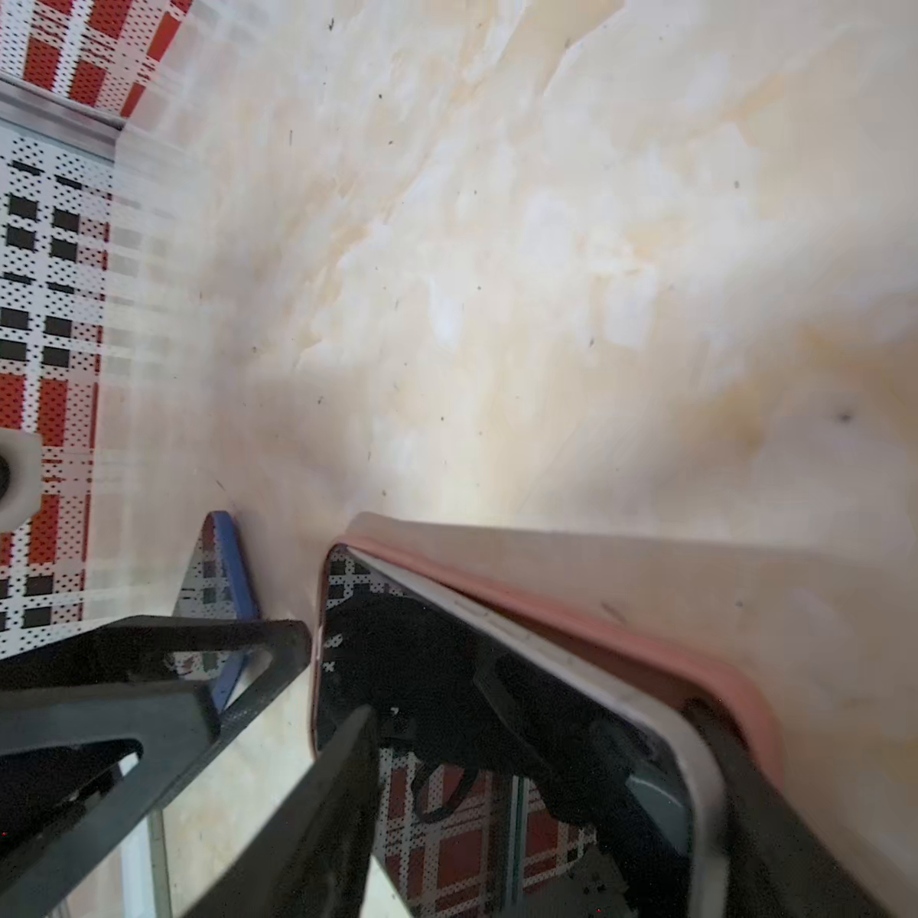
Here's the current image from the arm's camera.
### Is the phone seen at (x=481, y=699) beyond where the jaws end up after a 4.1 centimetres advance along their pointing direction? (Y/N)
N

